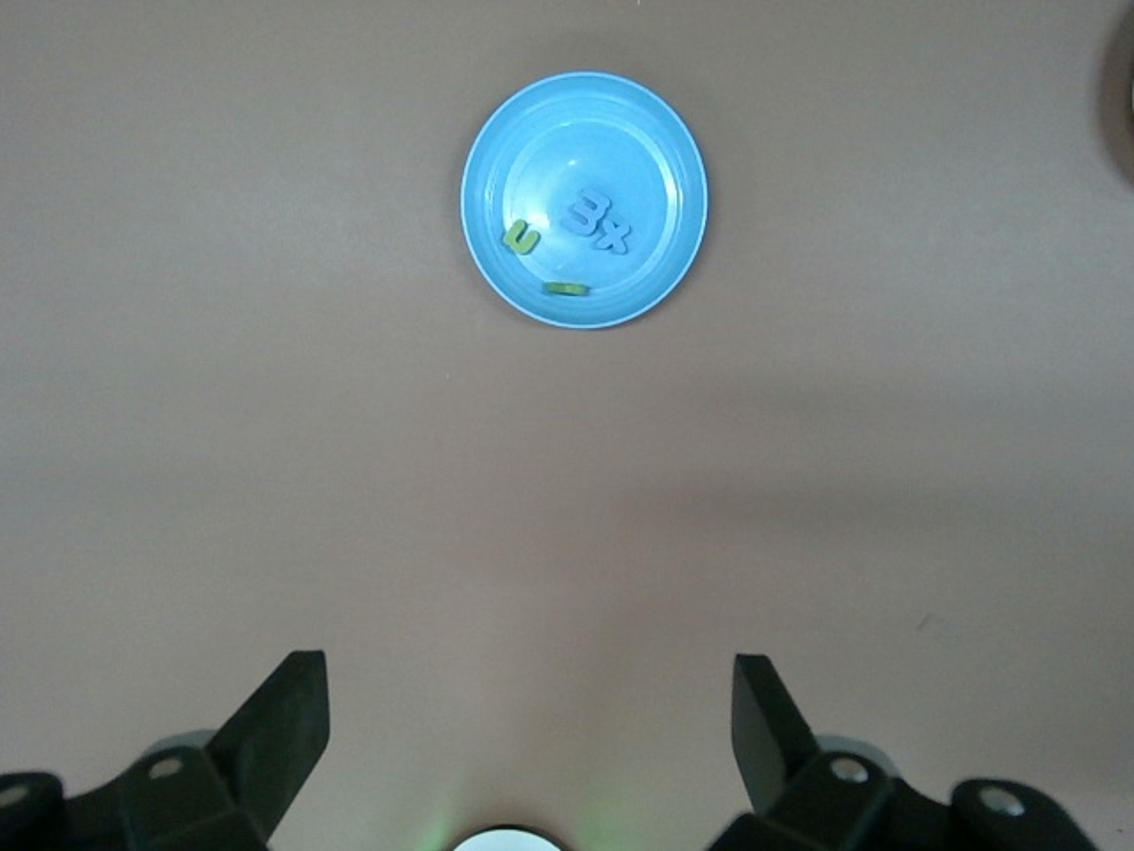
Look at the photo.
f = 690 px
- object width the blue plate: 199 millimetres.
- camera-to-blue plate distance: 559 millimetres.
